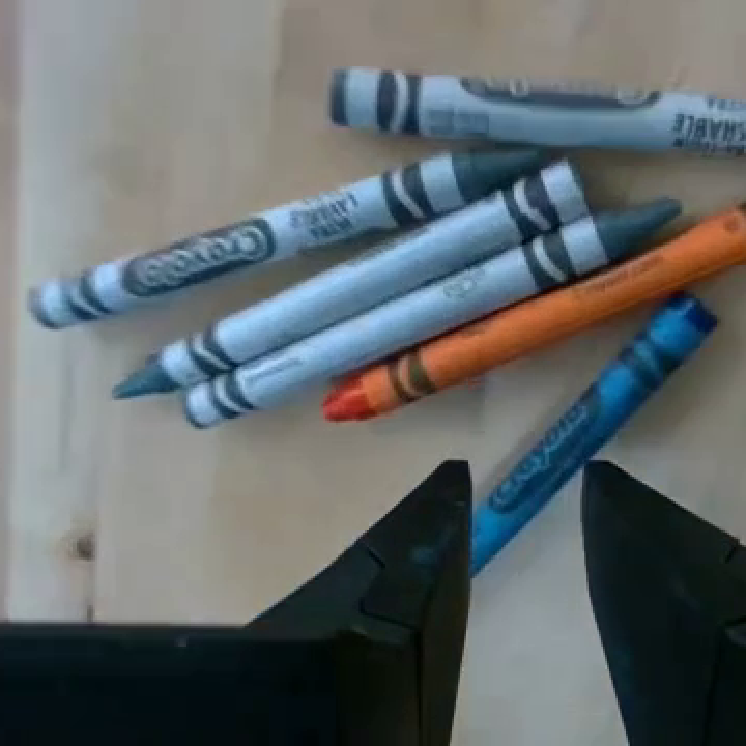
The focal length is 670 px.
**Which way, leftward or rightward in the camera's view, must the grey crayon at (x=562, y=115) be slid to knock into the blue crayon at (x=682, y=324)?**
Rightward.

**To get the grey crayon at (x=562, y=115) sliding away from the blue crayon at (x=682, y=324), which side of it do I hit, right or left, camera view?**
Right.

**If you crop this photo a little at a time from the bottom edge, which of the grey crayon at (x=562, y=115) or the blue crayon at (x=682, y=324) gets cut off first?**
The blue crayon.

